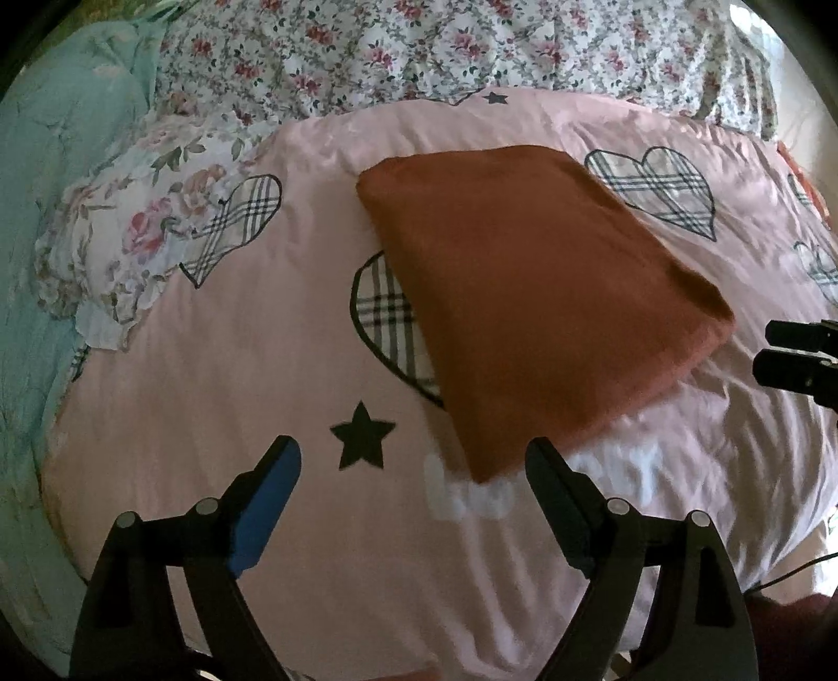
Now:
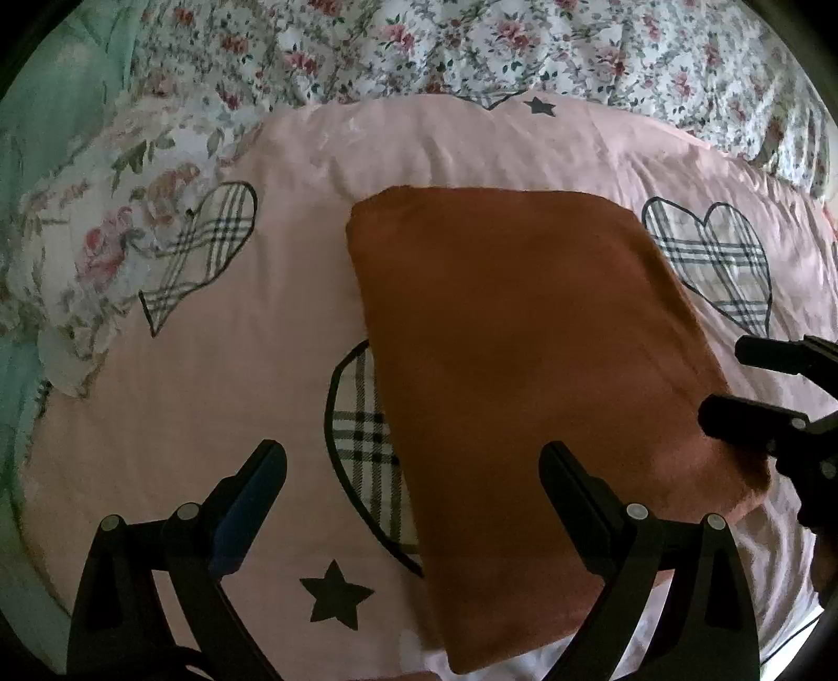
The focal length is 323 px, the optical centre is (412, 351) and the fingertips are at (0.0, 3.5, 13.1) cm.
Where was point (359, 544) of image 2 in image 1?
[382, 389]
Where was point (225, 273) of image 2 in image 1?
[261, 235]
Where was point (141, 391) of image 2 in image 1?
[186, 327]
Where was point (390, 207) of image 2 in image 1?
[387, 169]
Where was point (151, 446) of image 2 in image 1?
[196, 364]
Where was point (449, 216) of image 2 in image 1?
[431, 170]
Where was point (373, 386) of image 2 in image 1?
[386, 277]
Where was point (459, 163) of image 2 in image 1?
[433, 142]
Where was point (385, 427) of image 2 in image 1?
[398, 301]
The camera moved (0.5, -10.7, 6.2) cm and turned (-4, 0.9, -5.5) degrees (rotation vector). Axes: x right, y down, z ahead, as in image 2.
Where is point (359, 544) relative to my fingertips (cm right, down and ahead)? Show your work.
Match in image 1: (382, 389)
Lens distortion: too large to triangulate
Estimated depth ≈ 16.3 cm
Right of the camera ≈ -3.1 cm
Down from the camera ≈ 11.2 cm
From the fingertips = (right, down, depth) − fingertips = (-3.1, 11.2, 16.3) − (0.0, 3.5, 13.1) = (-3.1, 7.7, 3.2) cm
Would the fingertips close on that exact spot? no
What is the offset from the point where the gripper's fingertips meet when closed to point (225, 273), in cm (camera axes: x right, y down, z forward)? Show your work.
Match in image 1: (261, 235)
Lens distortion: too large to triangulate
Estimated depth ≈ 26.4 cm
Right of the camera ≈ -17.7 cm
Down from the camera ≈ -7.4 cm
From the fingertips = (right, down, depth) − fingertips = (-17.7, -7.4, 26.4) − (0.0, 3.5, 13.1) = (-17.7, -10.9, 13.3) cm
Would the fingertips close on that exact spot? no
